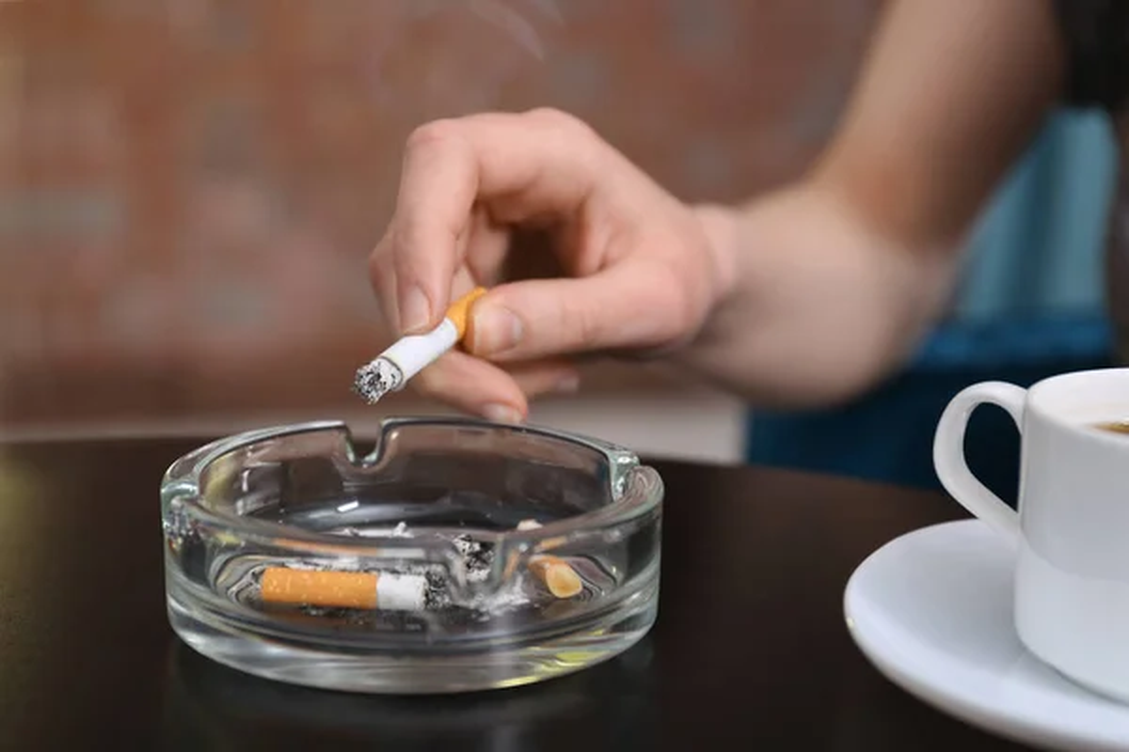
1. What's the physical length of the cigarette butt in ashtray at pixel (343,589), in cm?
3.4 centimeters.
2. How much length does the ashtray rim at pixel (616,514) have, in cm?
11.0 centimeters.
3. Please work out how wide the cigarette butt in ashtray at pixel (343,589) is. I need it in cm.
0.7 centimeters.
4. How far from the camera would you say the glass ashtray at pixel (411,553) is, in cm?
42.4 centimeters.
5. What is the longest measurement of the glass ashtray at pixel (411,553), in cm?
10.3 centimeters.
